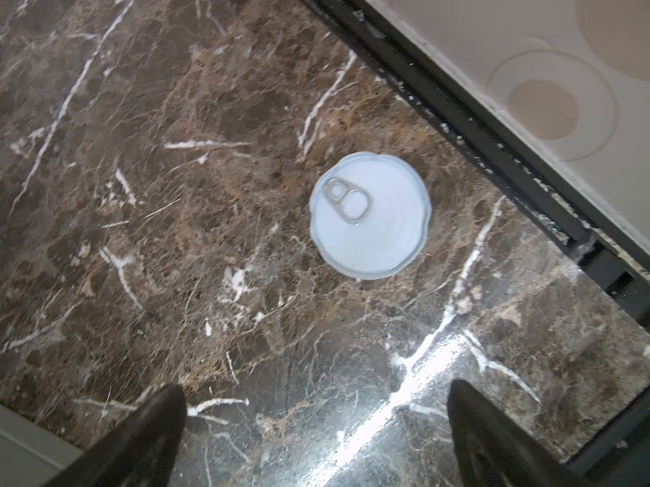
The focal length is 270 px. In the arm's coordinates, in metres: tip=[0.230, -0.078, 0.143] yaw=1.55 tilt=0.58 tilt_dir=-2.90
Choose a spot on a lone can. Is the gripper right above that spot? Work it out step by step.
Lone can: pixel (369, 219)
Going straight down, the gripper lands at: (339, 321)
Error right in the image ≈ 0.023 m
Error up in the image ≈ 0.069 m
Image right, in the arm's axes = (cos(yaw), sin(yaw)) = (cos(1.55), sin(1.55)) = (0.021, 1.000)
Image up, in the arm's axes = (-sin(yaw), cos(yaw)) = (-1.000, 0.021)
Move = error right × image right + error up × image up = 0.023 × (0.021, 1.000) + 0.069 × (-1.000, 0.021) = (-0.069, 0.024) m
Goal = tip + move = (0.230, -0.078) + (-0.069, 0.024) = (0.161, -0.054) m
Distance to move = √((-0.069)² + 0.024²) = 0.073 m
Lined up (within 0.02 m)? 0.073 ≥ 0.02, so no
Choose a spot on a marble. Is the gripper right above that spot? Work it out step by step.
Marble: pixel (137, 211)
Going straight down, the gripper lands at: (339, 321)
Error right in the image ≈ -0.193 m
Error up in the image ≈ 0.093 m
Image right, in the arm's axes = (cos(yaw), sin(yaw)) = (cos(1.55), sin(1.55)) = (0.021, 1.000)
Image up, in the arm's axes = (-sin(yaw), cos(yaw)) = (-1.000, 0.021)
Move = error right × image right + error up × image up = -0.193 × (0.021, 1.000) + 0.093 × (-1.000, 0.021) = (-0.097, -0.191) m
Goal = tip + move = (0.230, -0.078) + (-0.097, -0.191) = (0.133, -0.269) m
Distance to move = √((-0.097)² + (-0.191)²) = 0.214 m
Lined up (within 0.02 m)? 0.214 ≥ 0.02, so no
